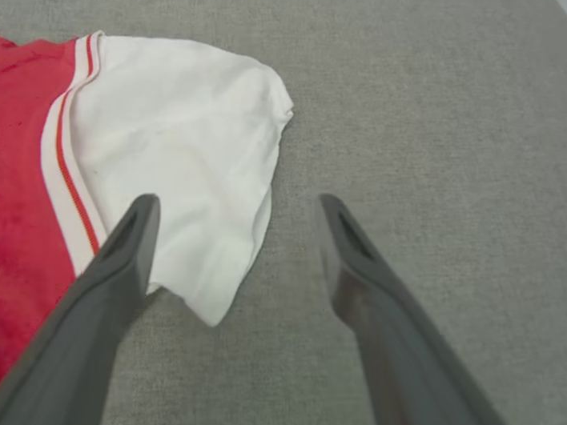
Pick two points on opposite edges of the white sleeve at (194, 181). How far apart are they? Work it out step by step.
Physical span ≈ 9.5 cm
Opposite edges: (76, 156), (270, 198)
Span in pixels = √((270 - 76)² + (198 - 156)²) = 198 px
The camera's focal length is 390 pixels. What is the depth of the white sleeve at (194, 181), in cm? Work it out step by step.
Depth = focal length × physical span / span in pixels = 390 × 9.5 / 198 = 18.7 cm
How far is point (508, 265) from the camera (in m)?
0.191
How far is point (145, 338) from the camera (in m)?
0.164
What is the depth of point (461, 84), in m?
0.239
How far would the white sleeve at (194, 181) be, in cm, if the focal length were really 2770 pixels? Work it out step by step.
Depth = focal length × physical span / span in pixels = 2770 × 9.5 / 198 = 132.9 cm
